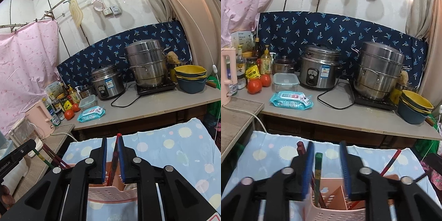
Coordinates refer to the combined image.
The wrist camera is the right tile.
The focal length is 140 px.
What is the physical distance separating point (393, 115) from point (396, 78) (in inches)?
8.73

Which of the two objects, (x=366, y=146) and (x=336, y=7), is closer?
(x=366, y=146)

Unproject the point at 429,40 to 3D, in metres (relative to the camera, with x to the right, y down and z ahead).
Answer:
(0.853, -0.600, 0.846)

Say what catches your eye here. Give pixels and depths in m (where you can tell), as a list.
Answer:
- pink perforated utensil basket (332,216): 0.186 m
- light blue cloth (272,153): 0.391 m
- green-tipped chopstick (318,171)
- grey worktop (348,117): 0.649 m

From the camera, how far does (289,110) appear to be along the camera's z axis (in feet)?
1.97

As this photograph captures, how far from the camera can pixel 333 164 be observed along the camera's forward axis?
0.42 m

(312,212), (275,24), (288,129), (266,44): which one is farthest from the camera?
(266,44)

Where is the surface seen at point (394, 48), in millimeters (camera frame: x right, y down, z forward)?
(522, -509, 958)

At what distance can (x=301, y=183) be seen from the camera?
0.232 ft

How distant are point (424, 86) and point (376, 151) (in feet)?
2.80

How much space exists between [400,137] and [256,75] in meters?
1.00

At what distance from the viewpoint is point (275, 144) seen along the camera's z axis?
16.88 inches

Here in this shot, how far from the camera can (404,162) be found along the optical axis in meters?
0.48

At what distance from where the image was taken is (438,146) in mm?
782

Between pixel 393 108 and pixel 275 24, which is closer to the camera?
pixel 393 108

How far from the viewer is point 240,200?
47mm

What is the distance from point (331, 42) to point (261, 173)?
96.6 centimetres

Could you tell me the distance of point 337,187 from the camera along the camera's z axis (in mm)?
234
